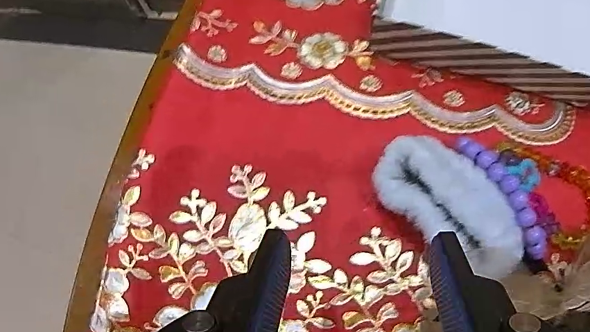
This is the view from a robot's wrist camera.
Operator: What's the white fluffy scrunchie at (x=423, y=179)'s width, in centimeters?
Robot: 4.2 centimeters
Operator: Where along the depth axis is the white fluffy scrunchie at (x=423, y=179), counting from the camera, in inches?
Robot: 7.5 inches
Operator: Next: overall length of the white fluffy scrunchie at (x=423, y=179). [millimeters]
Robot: 80 millimeters
